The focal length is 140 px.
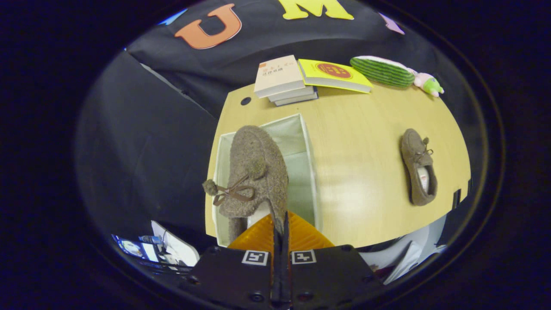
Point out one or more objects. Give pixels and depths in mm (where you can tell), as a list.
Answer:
- yellow book (333, 74): 385 mm
- open white storage box (308, 151)
- brown fuzzy shoe (254, 172)
- green striped plush toy (394, 72)

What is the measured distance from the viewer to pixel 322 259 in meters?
0.06

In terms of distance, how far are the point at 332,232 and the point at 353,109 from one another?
0.45 metres

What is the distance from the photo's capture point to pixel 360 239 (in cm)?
25.5

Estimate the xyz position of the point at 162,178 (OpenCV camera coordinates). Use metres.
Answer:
(-0.696, 0.118, 0.616)

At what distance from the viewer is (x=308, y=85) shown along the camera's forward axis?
0.40 meters

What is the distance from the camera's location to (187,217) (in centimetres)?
74.2

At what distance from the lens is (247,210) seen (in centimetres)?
12.5

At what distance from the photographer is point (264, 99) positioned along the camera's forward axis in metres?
0.56

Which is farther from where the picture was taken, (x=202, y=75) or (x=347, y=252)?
(x=202, y=75)

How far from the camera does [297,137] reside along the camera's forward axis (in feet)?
1.04

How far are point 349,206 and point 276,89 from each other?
1.495 ft

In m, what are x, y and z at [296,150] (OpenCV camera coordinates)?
(0.046, -0.033, 0.384)

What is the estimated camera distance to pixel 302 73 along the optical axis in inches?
15.55

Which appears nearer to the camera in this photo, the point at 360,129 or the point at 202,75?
the point at 360,129

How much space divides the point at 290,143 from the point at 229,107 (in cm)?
47.2

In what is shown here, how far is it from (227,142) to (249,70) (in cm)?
59.2

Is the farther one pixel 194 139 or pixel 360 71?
pixel 194 139
